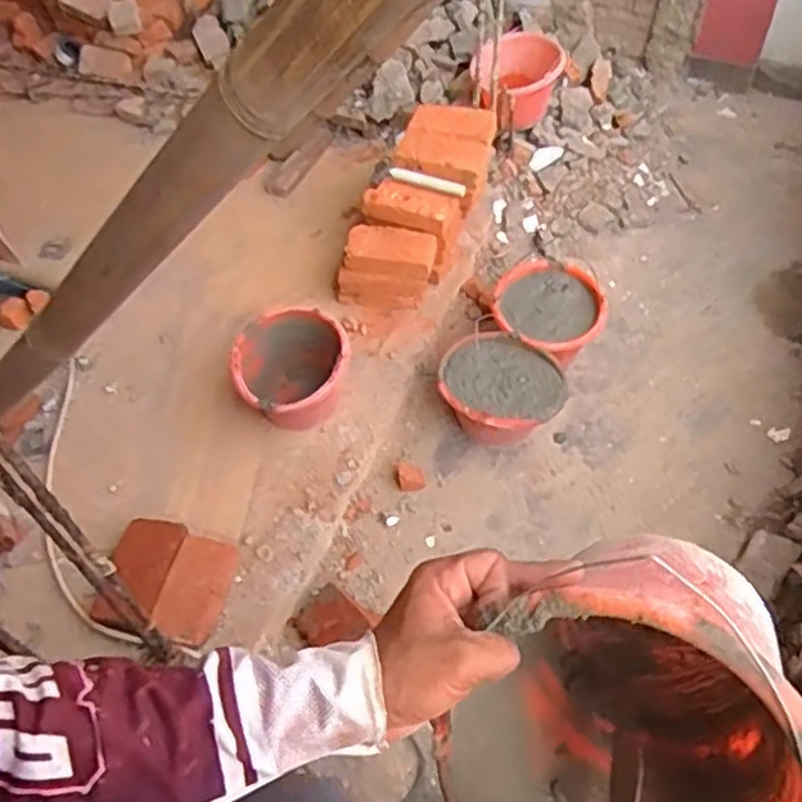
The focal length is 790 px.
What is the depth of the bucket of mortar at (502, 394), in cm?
165.6
